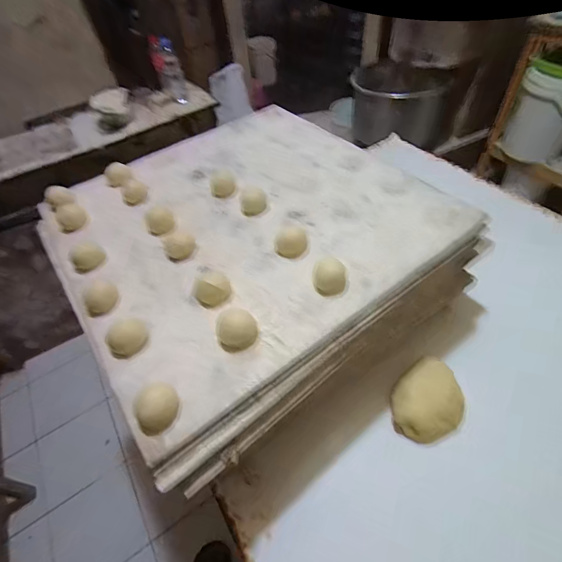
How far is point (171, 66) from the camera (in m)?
1.51
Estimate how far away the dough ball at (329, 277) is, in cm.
45.5
